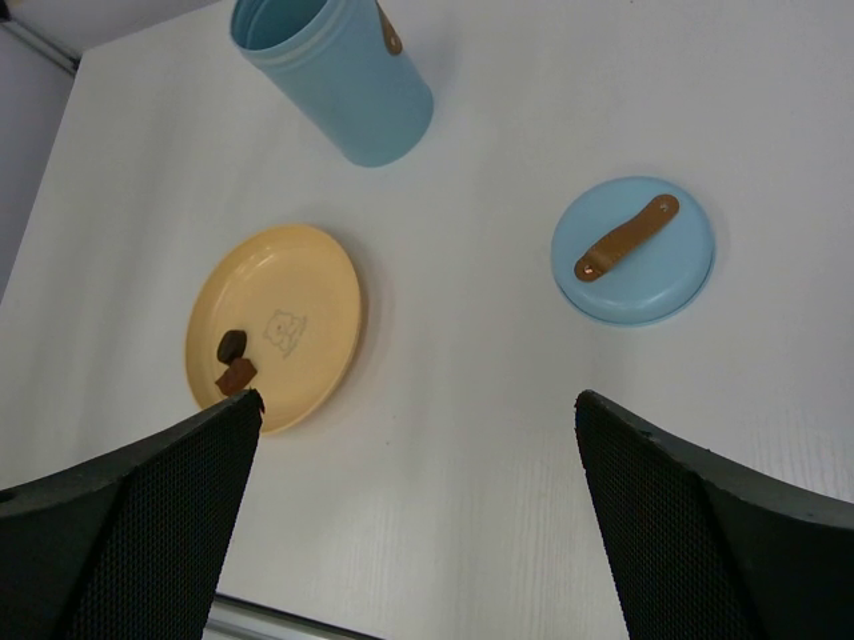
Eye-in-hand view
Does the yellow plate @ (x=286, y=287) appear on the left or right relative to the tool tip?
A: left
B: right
A
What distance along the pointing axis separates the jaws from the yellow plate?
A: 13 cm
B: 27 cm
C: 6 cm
B
